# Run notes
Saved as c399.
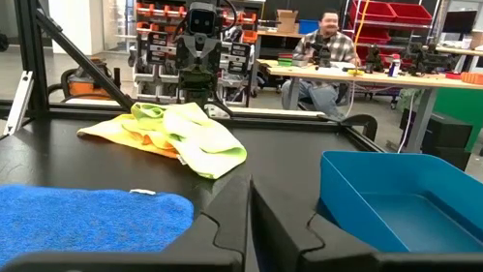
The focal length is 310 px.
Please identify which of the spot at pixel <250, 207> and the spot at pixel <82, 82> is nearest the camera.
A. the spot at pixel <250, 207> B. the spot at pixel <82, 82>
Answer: A
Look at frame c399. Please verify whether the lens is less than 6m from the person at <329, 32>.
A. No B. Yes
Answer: B
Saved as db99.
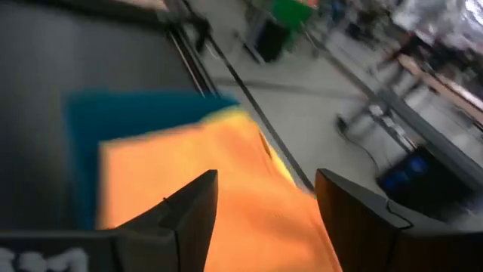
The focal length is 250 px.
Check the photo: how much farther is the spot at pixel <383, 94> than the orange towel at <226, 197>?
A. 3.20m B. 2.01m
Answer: B
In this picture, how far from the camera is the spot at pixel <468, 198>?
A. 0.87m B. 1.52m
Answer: B
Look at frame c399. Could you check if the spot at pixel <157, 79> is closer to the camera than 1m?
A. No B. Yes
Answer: A
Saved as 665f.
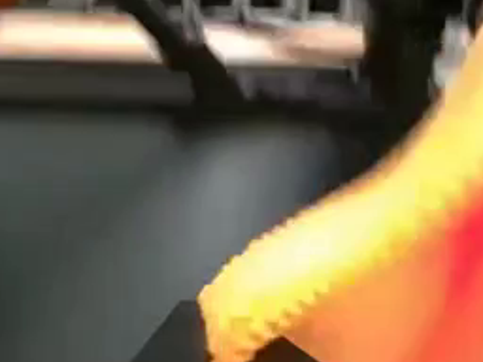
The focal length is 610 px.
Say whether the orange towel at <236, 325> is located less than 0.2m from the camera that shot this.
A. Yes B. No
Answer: A
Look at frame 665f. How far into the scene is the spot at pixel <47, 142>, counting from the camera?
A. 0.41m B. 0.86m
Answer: A
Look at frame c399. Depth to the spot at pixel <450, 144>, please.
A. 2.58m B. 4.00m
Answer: A
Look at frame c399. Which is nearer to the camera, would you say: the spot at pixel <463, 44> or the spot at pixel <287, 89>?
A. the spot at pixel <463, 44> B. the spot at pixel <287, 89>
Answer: B
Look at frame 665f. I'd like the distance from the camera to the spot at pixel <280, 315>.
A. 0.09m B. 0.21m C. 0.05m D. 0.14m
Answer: A
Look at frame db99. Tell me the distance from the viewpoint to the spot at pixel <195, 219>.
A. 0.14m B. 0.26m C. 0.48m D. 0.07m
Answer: D
